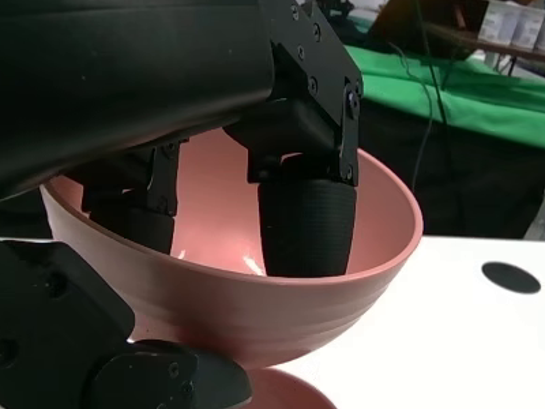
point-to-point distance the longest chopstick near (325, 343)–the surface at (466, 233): can't see any longest chopstick
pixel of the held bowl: (251, 307)
